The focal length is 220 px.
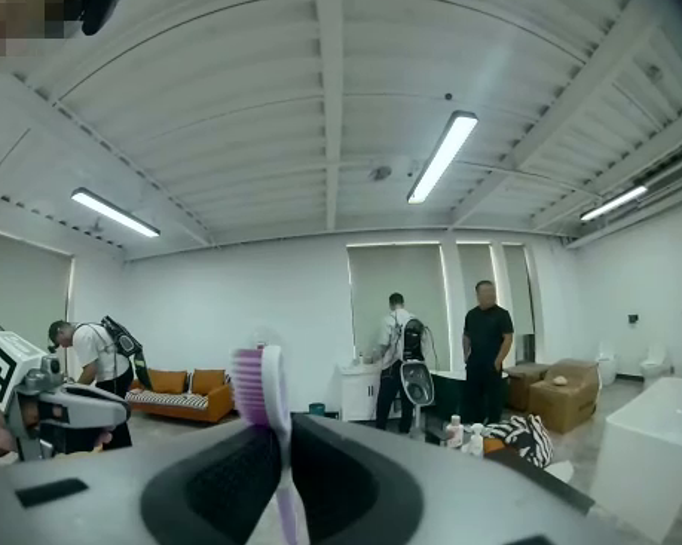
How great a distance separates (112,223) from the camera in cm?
211.3

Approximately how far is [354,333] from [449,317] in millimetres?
1508

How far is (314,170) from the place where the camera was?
7.133 ft

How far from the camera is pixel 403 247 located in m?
3.564

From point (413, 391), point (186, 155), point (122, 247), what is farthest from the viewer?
point (122, 247)

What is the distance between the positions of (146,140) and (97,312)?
300.5 centimetres

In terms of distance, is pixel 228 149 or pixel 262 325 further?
pixel 262 325

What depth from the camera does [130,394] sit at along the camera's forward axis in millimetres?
1948

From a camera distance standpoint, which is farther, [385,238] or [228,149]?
[385,238]

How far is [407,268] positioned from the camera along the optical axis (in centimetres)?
348.7

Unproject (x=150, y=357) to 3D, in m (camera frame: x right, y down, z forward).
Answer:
(-3.002, 1.296, 2.588)

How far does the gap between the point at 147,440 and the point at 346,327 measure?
9.585ft

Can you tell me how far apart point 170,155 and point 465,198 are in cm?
339.5

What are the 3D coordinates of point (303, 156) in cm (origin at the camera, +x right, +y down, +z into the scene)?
(-30.2, -106.8, 197.2)

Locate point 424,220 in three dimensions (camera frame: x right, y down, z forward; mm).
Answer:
(1220, -766, 3333)

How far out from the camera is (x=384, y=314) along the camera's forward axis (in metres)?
3.258

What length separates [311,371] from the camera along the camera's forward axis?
9.366ft

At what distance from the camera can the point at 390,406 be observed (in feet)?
7.290

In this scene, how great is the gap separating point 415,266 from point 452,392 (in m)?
1.850

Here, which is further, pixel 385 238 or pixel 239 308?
pixel 385 238

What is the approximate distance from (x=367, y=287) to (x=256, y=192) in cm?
197.8

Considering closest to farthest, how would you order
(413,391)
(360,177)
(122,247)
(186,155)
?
(186,155) → (413,391) → (360,177) → (122,247)

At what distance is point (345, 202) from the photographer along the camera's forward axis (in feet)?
9.446
